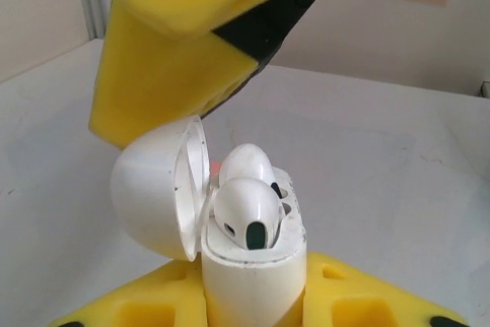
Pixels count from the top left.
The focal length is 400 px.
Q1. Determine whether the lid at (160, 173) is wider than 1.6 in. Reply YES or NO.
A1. NO.

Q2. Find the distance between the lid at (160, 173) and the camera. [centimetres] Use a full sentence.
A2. In camera coordinates, the lid at (160, 173) has a depth of 7 cm.

